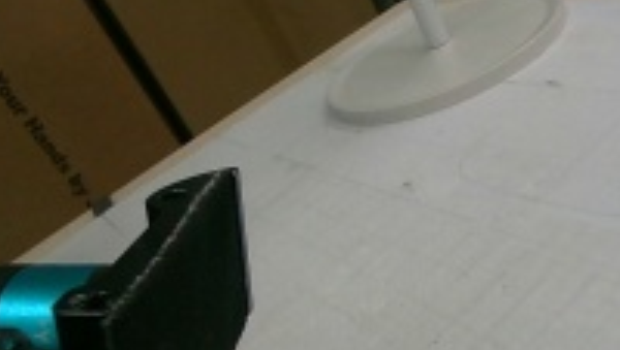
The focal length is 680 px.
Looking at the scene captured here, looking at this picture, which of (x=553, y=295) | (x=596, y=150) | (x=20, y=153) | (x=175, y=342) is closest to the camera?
(x=175, y=342)

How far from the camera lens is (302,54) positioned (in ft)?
7.46

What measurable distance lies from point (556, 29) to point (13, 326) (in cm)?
47.6

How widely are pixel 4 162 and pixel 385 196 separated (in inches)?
66.28

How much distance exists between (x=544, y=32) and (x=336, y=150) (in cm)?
17.5

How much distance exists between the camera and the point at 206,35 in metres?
2.11

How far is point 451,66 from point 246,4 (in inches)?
68.61

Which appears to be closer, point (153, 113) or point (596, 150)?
point (596, 150)

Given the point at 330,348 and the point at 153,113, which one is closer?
the point at 330,348

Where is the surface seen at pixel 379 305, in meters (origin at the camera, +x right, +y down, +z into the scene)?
(0.034, 0.062, 0.317)

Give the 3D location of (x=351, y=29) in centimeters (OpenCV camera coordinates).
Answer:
(15.2, -50.8, 236.1)

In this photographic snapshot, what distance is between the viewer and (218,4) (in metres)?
2.11

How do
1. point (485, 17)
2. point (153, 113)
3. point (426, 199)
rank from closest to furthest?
point (426, 199) → point (485, 17) → point (153, 113)

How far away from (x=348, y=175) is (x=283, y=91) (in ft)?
0.88

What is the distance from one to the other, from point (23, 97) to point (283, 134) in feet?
4.86

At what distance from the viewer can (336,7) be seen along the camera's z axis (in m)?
2.31

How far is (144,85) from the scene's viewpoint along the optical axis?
2.06 meters

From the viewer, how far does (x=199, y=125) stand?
7.000 ft

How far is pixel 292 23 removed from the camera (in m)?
2.24

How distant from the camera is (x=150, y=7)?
79.68 inches

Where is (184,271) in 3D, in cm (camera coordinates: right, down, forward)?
(-1.4, 1.1, 8.1)

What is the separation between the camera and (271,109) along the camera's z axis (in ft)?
2.15

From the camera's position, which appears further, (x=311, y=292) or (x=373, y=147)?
(x=373, y=147)
